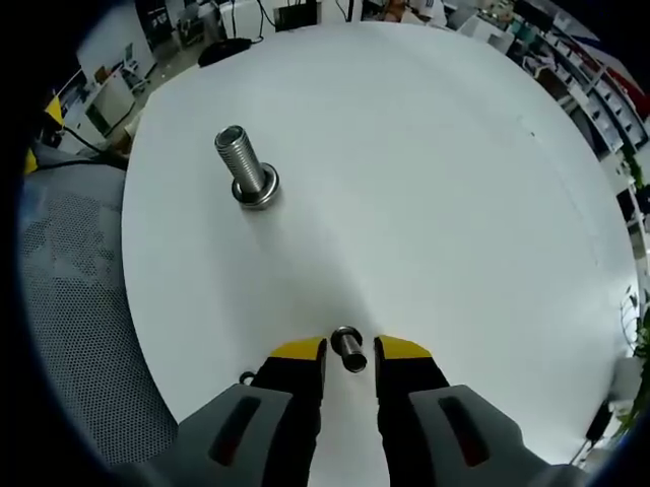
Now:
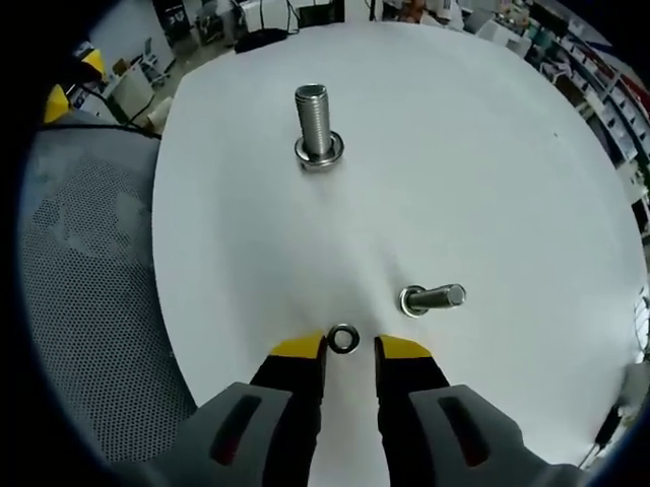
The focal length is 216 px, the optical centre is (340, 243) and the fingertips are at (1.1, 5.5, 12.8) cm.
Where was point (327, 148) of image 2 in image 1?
[262, 185]
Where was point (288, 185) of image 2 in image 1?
[231, 223]
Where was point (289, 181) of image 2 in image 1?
[234, 217]
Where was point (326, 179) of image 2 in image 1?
[266, 215]
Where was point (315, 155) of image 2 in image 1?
[251, 194]
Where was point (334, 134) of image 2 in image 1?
[269, 166]
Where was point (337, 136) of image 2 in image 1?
[272, 168]
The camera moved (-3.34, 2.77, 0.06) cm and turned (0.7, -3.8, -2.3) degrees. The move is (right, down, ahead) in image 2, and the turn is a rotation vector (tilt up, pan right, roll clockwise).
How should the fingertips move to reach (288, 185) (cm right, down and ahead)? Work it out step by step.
Match in image 1: (231, 223)
Lens distortion: too large to triangulate
Depth ~ 15.7 cm
Right of the camera ~ -3.9 cm
Down from the camera ~ -4.4 cm
From the fingertips = (right, down, depth) - fingertips = (-3.9, -4.4, 15.7) - (1.1, 5.5, 12.8) = (-5.0, -9.9, 2.9) cm
Between the fingers? no
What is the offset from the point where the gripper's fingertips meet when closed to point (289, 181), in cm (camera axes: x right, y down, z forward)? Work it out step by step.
Match in image 1: (234, 217)
Lens distortion: too large to triangulate
Depth ~ 15.8 cm
Right of the camera ~ -3.9 cm
Down from the camera ~ -4.8 cm
From the fingertips = (right, down, depth) - fingertips = (-3.9, -4.8, 15.8) - (1.1, 5.5, 12.8) = (-5.0, -10.3, 3.0) cm
Between the fingers? no
